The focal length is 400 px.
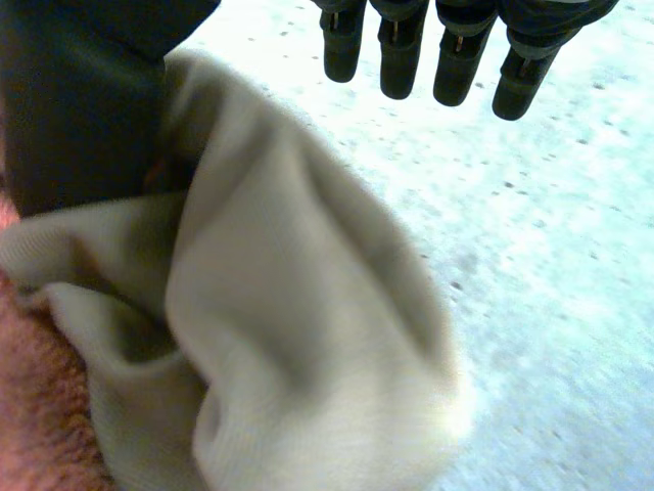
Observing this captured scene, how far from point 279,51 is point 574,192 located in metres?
0.41

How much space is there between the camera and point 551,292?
0.50 meters

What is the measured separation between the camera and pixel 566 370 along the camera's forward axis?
49.6 cm

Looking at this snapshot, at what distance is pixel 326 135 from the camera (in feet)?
1.68

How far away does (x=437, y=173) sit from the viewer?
1.663ft

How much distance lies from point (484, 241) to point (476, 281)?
0.167 ft

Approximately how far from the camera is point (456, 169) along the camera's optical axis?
0.51 metres

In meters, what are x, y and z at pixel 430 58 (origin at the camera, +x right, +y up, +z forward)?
(0.137, 0.233, 0.510)

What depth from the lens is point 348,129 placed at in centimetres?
51.2

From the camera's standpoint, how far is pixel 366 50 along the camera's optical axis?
0.51 meters

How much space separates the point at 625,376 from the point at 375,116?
17.68 inches

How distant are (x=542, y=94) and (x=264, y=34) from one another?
0.36 m

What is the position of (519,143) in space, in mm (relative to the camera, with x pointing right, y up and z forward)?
(247, 124, 504)

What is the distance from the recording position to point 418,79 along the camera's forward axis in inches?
20.07
